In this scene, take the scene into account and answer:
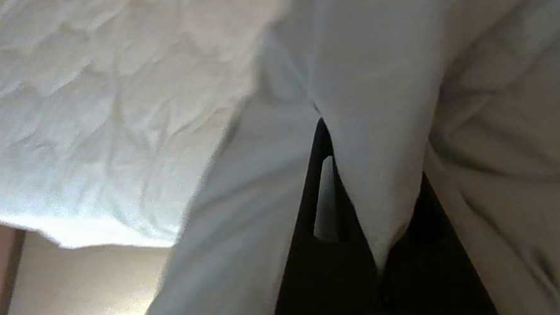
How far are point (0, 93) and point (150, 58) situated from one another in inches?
24.37

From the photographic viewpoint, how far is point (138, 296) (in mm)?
1709

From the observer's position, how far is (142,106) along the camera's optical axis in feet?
2.586

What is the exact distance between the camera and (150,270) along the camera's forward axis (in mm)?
1679

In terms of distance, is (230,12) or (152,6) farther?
(152,6)

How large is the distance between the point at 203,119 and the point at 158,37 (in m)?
0.235

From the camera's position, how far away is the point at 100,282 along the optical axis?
6.188 feet

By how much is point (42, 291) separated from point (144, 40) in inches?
70.94

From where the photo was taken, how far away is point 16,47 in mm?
1182

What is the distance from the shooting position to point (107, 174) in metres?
0.804

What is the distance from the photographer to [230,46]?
68.2cm

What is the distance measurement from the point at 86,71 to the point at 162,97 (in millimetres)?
291

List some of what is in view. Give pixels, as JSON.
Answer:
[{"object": "penguin pillow", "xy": [379, 65]}]

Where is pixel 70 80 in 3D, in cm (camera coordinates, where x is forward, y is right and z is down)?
(97.3, -47.0, -17.5)

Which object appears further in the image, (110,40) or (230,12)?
(110,40)

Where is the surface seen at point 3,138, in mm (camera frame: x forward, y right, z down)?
(1098, -682, -49)

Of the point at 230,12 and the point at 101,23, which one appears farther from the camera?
the point at 101,23

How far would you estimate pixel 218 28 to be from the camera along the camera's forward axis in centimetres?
70.9
